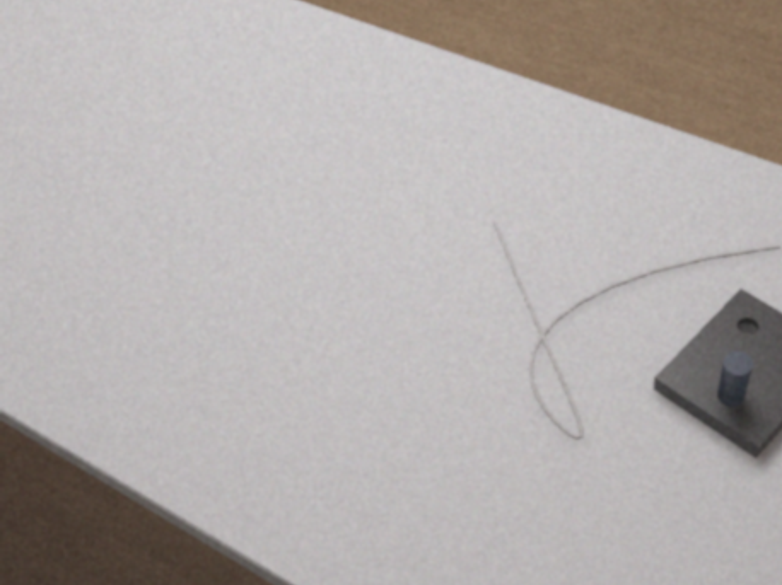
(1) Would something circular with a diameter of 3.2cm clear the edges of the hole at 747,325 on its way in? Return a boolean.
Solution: false
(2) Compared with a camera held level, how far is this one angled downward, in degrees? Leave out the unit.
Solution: 51
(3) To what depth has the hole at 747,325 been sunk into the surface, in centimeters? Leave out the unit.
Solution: 0.8
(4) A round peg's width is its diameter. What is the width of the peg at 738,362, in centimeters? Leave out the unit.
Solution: 2.3
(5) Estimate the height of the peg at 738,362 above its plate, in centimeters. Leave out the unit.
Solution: 4.7
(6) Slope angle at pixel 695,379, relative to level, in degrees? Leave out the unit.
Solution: 0
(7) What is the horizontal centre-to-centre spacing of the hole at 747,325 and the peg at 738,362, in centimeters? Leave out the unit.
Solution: 7.3
